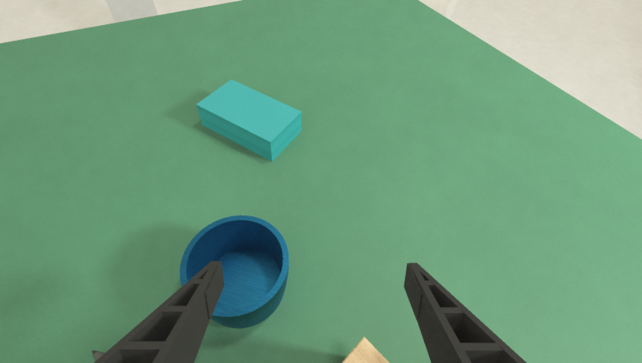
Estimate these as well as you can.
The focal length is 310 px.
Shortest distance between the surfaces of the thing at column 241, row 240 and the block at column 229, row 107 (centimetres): 7.8
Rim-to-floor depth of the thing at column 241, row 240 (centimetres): 3.4
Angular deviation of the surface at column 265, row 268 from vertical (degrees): 90
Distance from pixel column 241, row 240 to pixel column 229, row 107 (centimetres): 12.6
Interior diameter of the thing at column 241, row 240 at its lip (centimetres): 5.3
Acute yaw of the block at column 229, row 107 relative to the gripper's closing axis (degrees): 31
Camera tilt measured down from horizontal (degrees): 53
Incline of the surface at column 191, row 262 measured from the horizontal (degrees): 87
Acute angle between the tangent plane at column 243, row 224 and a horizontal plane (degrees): 88
